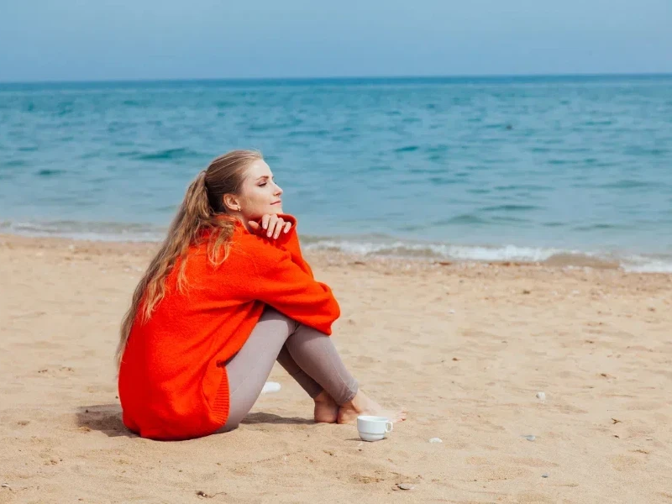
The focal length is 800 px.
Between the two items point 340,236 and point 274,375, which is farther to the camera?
point 340,236

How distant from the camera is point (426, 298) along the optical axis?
7.35 metres

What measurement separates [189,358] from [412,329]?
10.4 feet

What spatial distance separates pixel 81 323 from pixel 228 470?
10.9 ft

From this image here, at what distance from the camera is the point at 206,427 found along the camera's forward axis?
3.37 m

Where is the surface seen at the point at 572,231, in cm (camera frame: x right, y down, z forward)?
(354, -31, 1200)

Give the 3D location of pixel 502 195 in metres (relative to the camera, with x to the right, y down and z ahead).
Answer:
(3.19, -1.08, 15.33)

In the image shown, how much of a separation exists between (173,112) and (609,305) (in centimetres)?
3959

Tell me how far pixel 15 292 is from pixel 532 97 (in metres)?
54.1

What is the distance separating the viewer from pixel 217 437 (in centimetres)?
344

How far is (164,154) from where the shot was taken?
23172 millimetres

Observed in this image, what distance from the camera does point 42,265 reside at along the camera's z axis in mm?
8447

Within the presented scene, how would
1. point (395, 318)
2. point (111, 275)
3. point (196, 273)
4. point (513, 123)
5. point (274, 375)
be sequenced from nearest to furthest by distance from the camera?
point (196, 273) < point (274, 375) < point (395, 318) < point (111, 275) < point (513, 123)

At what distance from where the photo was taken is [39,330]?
5710mm

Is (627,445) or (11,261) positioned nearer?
(627,445)

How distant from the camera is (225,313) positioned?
3.29 metres

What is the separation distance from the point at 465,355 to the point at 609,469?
2203 millimetres

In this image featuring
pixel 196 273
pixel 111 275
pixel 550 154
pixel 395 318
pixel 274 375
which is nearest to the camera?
pixel 196 273

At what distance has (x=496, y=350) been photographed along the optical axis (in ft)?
18.4

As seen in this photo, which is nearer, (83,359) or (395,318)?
(83,359)

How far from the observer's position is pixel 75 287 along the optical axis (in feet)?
23.9

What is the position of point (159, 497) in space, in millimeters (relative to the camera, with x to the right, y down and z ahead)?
(-612, 850, 2779)

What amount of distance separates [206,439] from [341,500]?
0.84 m
